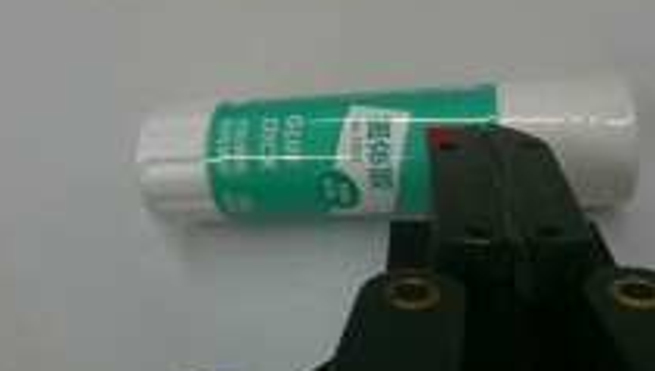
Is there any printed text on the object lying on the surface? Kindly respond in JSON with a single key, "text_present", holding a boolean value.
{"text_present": true}

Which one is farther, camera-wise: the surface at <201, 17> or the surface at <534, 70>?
That would be the surface at <201, 17>.

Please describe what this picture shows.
A glue stick with a green label lies on a plain light grey surface, with the dark jaws of a gripper in front of it.

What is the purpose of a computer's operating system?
An operating system manages a computer's hardware and provides services to the programs that run on it.

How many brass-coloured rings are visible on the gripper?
Two brass-coloured rings are visible on the gripper.

